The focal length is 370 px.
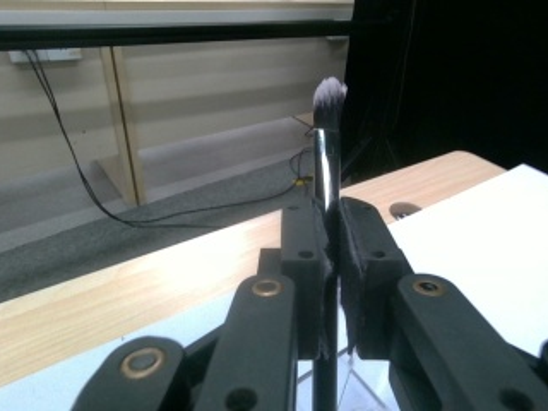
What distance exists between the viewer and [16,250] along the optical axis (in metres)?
1.282

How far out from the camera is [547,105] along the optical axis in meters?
0.927

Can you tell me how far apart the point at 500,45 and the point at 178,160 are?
129.9 cm

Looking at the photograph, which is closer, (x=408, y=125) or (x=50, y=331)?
(x=50, y=331)

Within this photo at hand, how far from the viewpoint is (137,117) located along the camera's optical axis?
4.331 ft

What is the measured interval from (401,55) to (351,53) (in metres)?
0.216

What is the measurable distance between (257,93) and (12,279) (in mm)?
1091

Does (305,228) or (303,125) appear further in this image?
(303,125)

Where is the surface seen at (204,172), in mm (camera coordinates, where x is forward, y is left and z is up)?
(1749, 320, 156)

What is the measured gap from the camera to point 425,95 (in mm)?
1279

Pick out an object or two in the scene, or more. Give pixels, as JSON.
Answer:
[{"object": "brush", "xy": [324, 161]}]

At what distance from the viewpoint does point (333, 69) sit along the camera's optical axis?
1.742m

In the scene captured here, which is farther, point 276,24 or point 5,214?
point 5,214

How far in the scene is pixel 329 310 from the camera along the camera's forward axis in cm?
9.1

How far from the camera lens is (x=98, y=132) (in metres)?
1.250

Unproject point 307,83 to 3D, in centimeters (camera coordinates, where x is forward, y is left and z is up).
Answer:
(169.4, -15.5, 56.1)

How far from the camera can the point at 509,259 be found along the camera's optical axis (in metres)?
0.374

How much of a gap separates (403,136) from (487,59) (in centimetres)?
43.7
